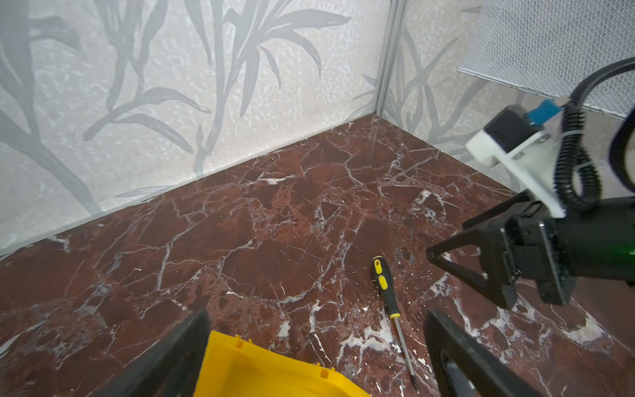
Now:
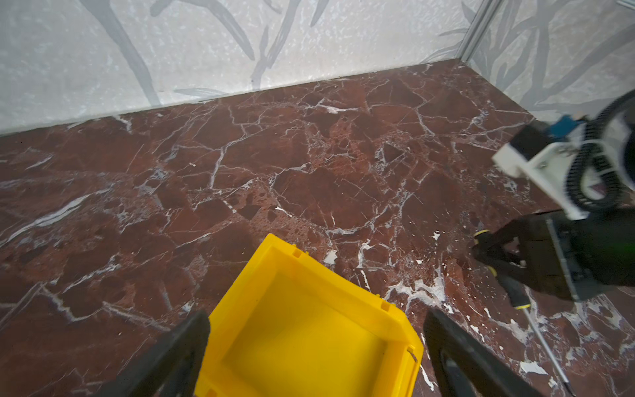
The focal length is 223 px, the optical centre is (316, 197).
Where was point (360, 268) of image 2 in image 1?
[313, 332]
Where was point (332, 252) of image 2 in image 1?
[285, 323]
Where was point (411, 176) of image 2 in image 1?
[348, 227]
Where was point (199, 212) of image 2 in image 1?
[147, 319]
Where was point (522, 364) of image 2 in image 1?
hidden
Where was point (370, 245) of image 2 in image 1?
[320, 305]
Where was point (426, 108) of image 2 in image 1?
[352, 162]
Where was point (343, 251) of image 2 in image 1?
[295, 320]
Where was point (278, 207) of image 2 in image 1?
[228, 292]
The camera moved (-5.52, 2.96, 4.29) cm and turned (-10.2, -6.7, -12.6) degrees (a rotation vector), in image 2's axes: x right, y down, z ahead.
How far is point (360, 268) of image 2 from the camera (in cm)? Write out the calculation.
Same point in image 1: (313, 332)
Lens distortion: small, but non-square pixels can throw off triangulation
Depth ≈ 28.6 cm
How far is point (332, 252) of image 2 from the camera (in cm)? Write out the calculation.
Same point in image 1: (285, 323)
Lens distortion: small, but non-square pixels can throw off triangulation
Depth ≈ 29.5 cm
